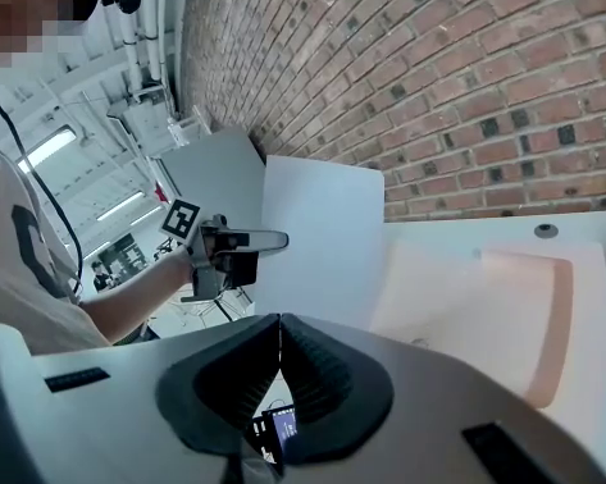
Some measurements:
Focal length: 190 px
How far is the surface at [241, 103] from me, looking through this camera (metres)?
~0.939 m.
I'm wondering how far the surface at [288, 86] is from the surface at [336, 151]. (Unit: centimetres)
~34.3 cm.
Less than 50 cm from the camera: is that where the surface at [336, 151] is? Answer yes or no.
No.
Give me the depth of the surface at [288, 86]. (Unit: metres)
~0.652 m.
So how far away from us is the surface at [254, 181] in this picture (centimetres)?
~102.8 cm.
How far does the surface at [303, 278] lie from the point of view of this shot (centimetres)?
~31.1 cm.
